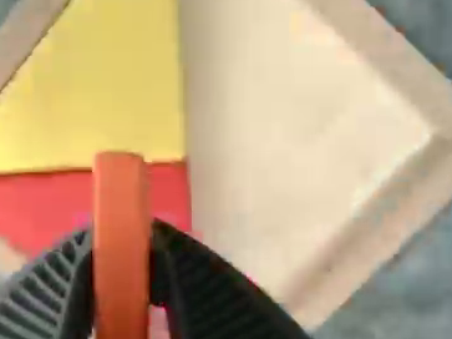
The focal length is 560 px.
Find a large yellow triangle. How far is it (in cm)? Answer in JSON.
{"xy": [98, 87], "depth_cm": 14.9}
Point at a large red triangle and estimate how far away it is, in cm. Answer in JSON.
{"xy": [31, 210], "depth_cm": 15.9}
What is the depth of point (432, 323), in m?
0.170
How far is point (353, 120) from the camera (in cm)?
15.5
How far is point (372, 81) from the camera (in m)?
0.152
